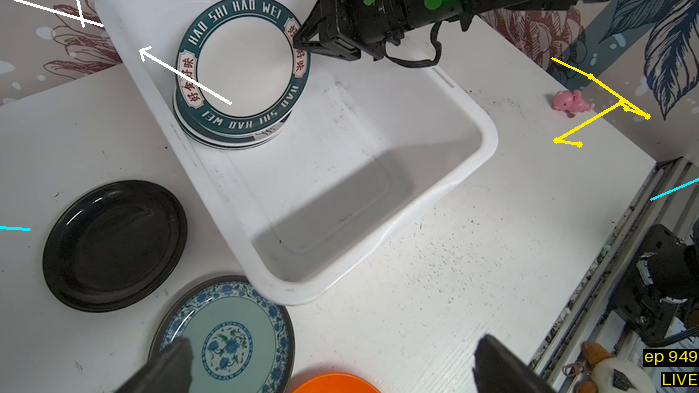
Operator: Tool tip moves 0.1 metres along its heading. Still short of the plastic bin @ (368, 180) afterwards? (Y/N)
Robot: Y
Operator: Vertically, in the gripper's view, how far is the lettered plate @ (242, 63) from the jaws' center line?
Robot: 0.044 metres up
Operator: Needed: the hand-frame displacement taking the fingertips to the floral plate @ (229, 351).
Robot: 0.113 metres to the left, then 0.218 metres down, then 0.154 metres forward
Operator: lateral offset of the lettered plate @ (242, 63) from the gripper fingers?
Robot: 0.116 metres to the left
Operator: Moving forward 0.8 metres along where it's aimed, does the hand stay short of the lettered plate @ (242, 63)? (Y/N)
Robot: N
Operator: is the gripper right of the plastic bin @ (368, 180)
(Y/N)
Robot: N
